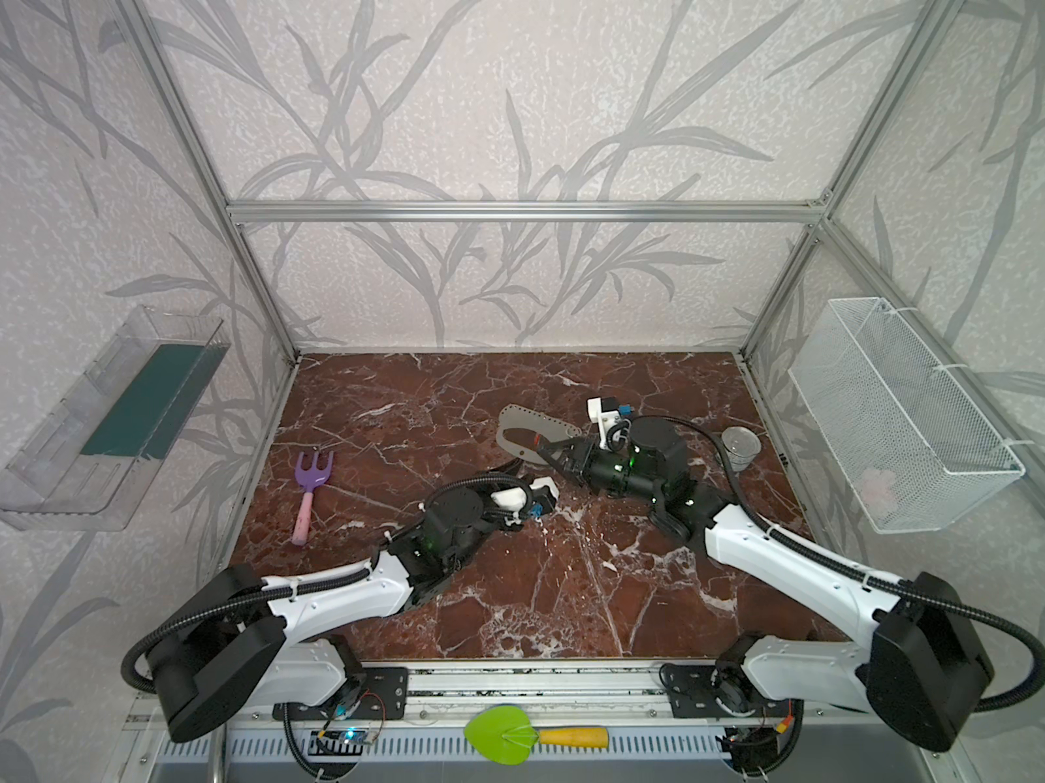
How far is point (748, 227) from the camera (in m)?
1.024
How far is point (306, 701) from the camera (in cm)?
60.7
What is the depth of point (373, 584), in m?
0.551
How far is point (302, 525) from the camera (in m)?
0.913
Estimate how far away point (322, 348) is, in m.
1.273
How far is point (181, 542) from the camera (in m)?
0.868
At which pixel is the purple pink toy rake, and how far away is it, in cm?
(315, 475), 99.4 cm
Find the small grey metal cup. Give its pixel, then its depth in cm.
(740, 442), 99.2 cm
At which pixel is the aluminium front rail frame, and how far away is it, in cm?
(438, 686), 77.4 cm
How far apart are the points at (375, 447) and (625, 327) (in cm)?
68.9
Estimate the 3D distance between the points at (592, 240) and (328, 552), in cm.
83.5
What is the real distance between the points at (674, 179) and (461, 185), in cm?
41.8
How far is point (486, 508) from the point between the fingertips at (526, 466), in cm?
12.5
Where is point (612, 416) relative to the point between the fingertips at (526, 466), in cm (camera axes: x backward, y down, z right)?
4.9, -8.4, 12.9
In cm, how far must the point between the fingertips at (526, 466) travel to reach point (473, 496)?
18.4
